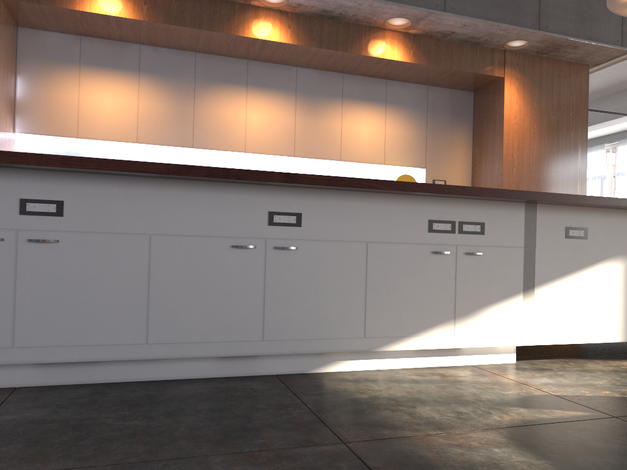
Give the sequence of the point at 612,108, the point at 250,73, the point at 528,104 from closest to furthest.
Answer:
the point at 250,73
the point at 528,104
the point at 612,108

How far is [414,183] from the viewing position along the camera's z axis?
2685 mm

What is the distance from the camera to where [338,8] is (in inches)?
184

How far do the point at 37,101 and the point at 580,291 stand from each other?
4483mm

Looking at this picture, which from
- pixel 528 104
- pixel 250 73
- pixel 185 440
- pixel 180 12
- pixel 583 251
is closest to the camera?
pixel 185 440

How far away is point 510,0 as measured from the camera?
4952 millimetres

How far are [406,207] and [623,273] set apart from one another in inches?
59.2

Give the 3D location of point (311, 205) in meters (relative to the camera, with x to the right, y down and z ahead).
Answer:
(-0.12, -0.20, 2.64)

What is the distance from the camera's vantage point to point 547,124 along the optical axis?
568 cm

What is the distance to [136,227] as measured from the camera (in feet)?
7.79

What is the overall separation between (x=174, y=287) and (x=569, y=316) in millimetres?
2211

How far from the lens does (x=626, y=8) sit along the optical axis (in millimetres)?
4406

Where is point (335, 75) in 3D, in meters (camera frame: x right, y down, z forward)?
(-0.02, -1.74, 5.49)

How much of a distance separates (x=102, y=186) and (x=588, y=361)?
2787 mm

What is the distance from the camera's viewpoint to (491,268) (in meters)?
2.97

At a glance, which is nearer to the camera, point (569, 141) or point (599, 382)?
point (599, 382)

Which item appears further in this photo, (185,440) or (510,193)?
(510,193)

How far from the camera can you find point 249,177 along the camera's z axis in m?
2.42

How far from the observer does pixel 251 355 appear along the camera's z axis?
2.54 meters

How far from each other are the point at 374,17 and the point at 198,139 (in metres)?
1.94

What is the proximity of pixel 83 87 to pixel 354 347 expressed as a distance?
11.8ft

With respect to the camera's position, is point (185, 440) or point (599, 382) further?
point (599, 382)

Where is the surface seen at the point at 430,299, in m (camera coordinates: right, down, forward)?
(0.49, 0.28, 2.85)
